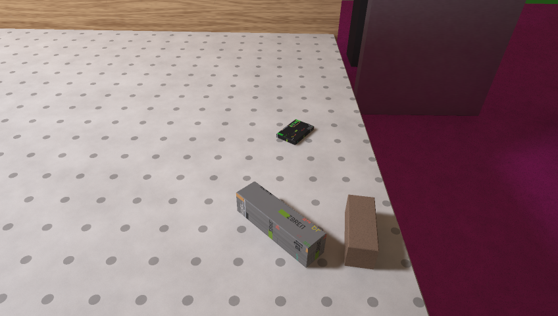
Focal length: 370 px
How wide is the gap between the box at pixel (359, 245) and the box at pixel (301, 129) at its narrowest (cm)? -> 16.0
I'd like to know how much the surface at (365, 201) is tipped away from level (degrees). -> 0
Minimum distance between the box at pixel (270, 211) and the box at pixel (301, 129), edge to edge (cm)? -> 13.8
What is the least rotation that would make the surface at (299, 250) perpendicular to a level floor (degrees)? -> 0
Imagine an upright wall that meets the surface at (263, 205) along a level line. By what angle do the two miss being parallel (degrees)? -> 90
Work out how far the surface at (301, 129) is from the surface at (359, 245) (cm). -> 27.1
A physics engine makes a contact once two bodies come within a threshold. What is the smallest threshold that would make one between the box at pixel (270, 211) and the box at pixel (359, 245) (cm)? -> 2.4
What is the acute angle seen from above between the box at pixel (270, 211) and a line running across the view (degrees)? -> 46
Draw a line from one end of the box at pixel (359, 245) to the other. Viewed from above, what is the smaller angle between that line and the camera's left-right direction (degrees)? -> 82
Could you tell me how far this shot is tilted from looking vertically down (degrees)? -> 52
